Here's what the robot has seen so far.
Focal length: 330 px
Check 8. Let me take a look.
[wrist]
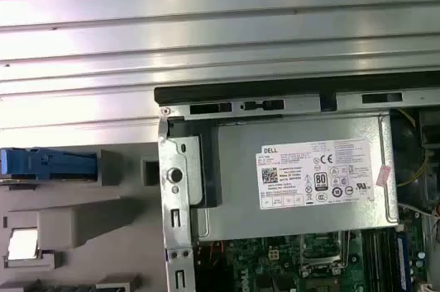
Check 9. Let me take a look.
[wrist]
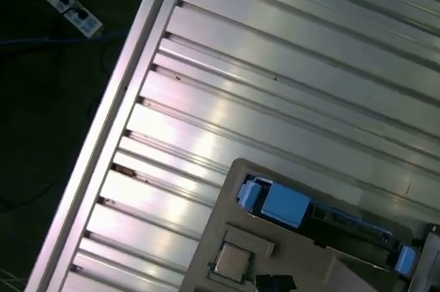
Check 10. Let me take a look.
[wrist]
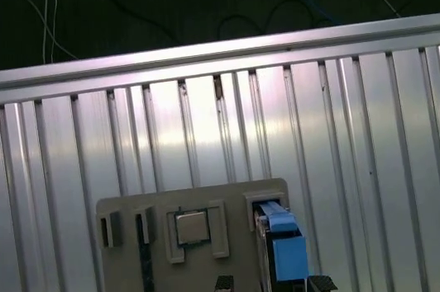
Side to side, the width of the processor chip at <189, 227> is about 31 mm.
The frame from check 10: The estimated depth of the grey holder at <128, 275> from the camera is 351 mm.
